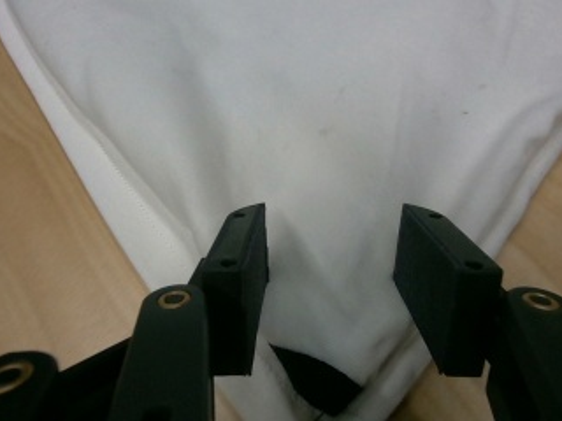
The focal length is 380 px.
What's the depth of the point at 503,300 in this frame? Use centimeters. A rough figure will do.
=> 6 centimeters.
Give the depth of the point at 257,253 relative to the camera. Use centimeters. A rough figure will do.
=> 9 centimeters.
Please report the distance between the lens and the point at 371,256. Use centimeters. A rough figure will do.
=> 10 centimeters.
